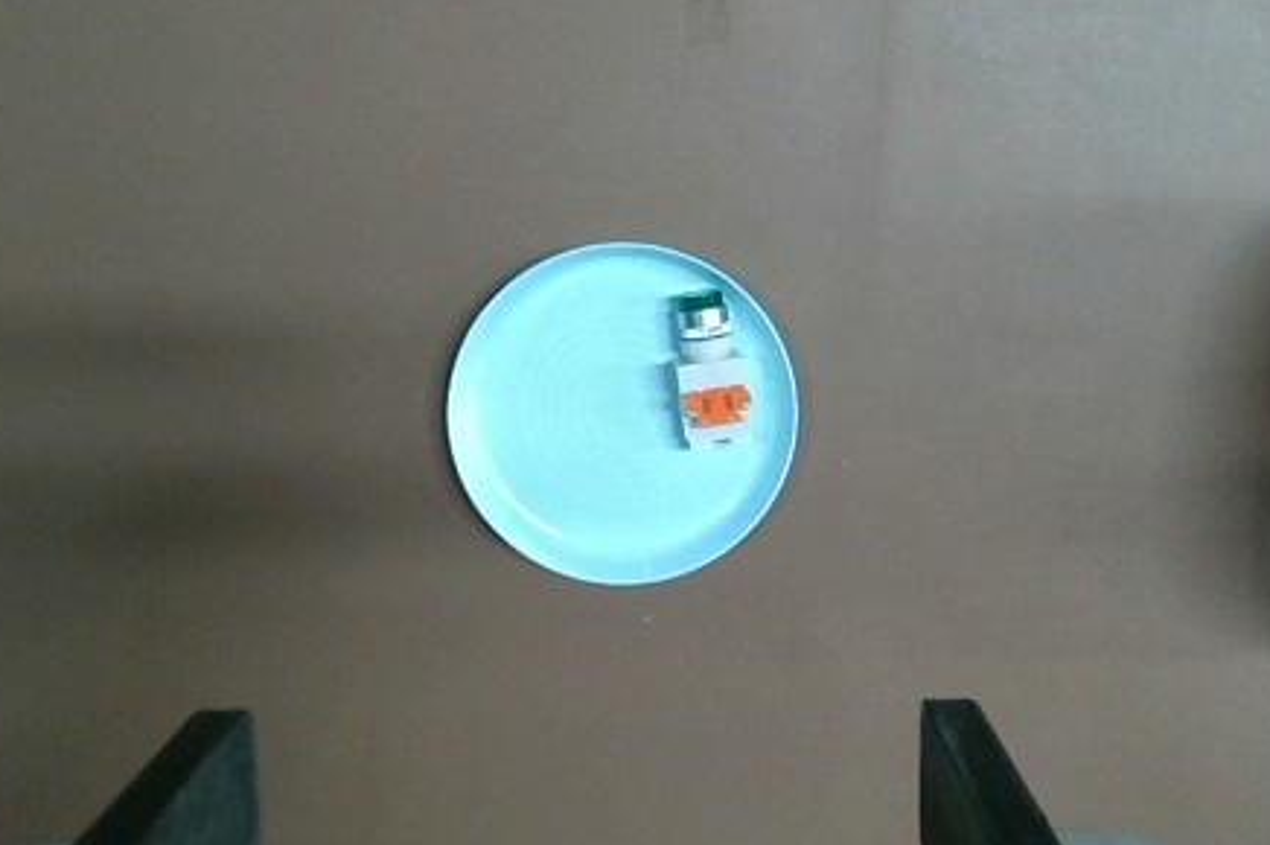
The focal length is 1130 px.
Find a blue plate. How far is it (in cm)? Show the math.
Pixel: (575, 458)
Opposite edges: (447, 413), (796, 413)
Size in the image = 796 - 447 = 349 px
Actual size ≈ 18.5 cm
Depth = focal length * actual size / size in the image = 1130 * 18.5 / 349 = 59.9 cm
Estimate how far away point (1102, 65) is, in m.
0.591
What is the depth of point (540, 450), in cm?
60.8
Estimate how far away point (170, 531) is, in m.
0.614
